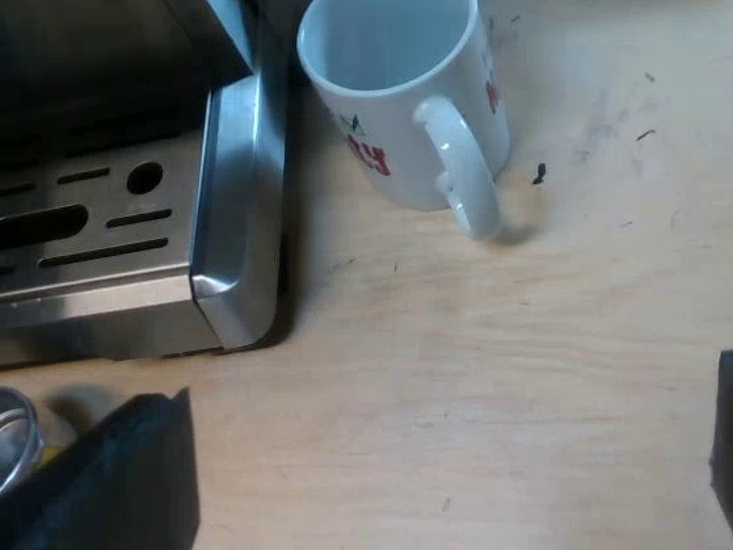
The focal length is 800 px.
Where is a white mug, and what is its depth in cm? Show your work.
Pixel: (394, 64)
Edge pixels: (349, 146), (492, 61)
Span in pixels = √((492 - 349)² + (146 - 61)²) = 166 px
True span ≈ 7.7 cm
Distance from the camera = focal length · true span / span in pixels = 800 · 7.7 / 166 = 37.1 cm
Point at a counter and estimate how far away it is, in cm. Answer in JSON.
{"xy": [590, 314], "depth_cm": 36.2}
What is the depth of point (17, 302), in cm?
37.4
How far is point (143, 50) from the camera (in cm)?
40.3
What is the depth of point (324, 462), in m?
0.358
